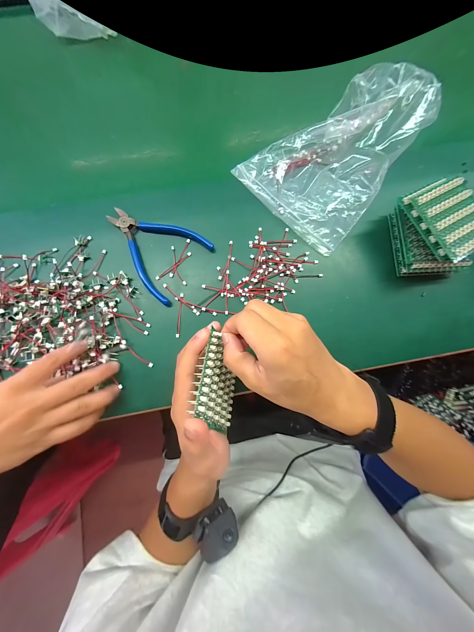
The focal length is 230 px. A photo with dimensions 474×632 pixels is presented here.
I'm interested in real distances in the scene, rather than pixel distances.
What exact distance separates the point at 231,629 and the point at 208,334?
10.08 inches

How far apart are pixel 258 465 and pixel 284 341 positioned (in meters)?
0.324

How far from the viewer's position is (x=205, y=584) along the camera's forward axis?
212 mm

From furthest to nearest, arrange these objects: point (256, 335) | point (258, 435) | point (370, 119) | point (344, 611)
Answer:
1. point (258, 435)
2. point (370, 119)
3. point (344, 611)
4. point (256, 335)

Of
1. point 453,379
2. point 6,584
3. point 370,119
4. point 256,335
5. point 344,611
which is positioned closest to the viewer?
point 256,335

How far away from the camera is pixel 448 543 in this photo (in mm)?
202

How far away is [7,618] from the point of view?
41.26 inches

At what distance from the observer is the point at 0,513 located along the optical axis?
0.455 m

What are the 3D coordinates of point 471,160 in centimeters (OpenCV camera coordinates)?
(34.9, -23.2, 33.4)

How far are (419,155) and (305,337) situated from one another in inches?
15.56

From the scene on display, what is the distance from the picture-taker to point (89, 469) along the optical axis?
32.60 inches

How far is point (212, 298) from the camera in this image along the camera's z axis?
300mm

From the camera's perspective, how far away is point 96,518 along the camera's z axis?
3.039 feet

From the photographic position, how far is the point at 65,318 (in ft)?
0.936

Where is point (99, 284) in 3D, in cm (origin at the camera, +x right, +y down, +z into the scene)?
(-18.3, -4.3, 30.0)

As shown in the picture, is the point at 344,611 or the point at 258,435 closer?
the point at 344,611

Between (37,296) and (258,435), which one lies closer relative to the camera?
(37,296)

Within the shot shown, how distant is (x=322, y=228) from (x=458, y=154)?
0.250 metres

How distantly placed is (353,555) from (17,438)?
379 millimetres

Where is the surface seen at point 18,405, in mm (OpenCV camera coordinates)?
(-205, 84, 213)

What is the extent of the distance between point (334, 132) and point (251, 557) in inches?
20.51

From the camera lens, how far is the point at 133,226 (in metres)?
0.307

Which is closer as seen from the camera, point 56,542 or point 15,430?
point 15,430
